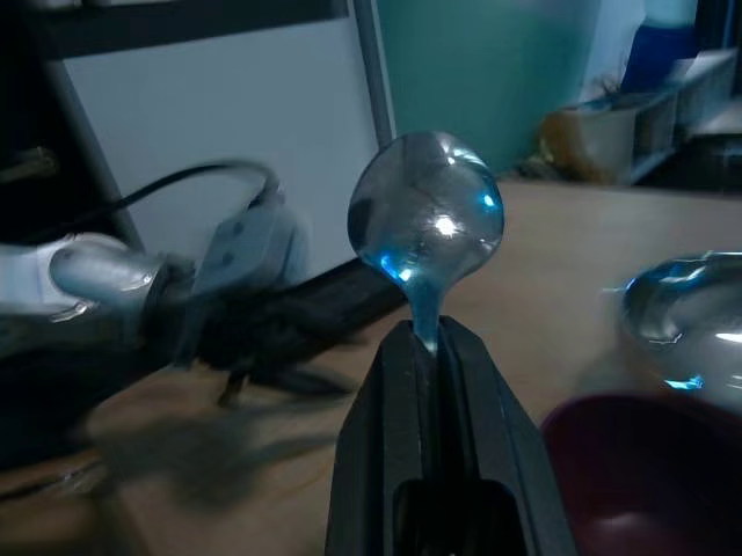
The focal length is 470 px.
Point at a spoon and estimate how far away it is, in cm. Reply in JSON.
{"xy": [426, 219], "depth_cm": 11.7}
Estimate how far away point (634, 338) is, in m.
0.270
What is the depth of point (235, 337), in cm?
25.7
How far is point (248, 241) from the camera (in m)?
0.237
